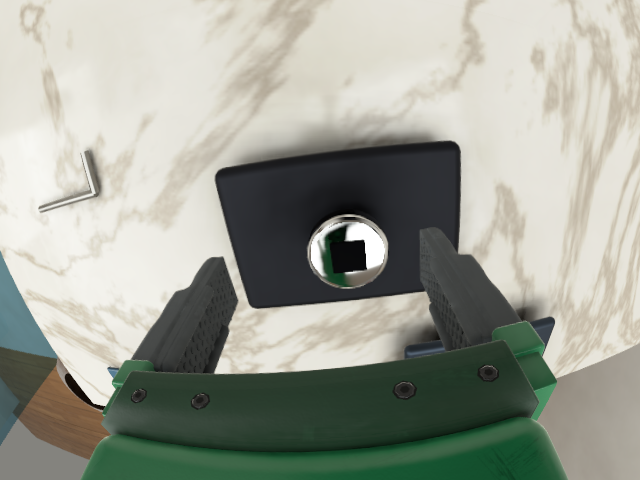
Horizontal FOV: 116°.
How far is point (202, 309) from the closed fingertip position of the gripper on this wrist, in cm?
6.2

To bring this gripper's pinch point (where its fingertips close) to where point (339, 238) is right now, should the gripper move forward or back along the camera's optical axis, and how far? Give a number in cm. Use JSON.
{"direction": "forward", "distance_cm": 2.2}

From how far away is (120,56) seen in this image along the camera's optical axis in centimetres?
18.1

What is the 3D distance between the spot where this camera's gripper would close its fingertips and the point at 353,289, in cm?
7.5

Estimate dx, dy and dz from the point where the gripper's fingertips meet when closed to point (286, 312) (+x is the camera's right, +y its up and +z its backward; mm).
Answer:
(-31, -51, -121)

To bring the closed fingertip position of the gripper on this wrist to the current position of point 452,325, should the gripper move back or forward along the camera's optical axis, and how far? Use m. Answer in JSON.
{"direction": "back", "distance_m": 0.051}

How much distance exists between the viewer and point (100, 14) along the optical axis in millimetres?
163

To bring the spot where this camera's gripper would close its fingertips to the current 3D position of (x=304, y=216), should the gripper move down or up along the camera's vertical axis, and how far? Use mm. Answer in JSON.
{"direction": "up", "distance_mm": 29}

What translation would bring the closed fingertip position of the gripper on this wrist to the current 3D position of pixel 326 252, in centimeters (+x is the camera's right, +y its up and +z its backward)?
(0.2, 0.7, -2.6)

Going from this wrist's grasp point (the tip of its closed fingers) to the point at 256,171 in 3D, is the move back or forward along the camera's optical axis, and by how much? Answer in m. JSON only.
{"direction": "forward", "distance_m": 0.035}

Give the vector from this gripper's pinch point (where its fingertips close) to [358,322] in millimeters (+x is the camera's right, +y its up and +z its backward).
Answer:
(33, -61, -124)

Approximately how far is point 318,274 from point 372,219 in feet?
0.148

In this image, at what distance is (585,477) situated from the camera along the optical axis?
2.393ft

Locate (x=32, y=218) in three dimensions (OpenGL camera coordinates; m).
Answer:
(-0.311, 0.023, -0.241)

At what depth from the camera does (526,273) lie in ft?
0.828

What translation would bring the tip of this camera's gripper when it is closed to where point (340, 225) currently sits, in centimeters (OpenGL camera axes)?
(1.0, 2.2, -1.9)

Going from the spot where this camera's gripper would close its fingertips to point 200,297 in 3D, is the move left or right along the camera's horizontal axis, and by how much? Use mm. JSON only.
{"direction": "left", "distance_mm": 49}

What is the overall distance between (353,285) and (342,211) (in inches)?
1.79

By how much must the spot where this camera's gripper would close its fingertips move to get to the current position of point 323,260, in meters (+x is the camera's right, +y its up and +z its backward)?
(0.000, 0.002, -0.028)

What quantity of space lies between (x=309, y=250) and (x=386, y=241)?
0.044m
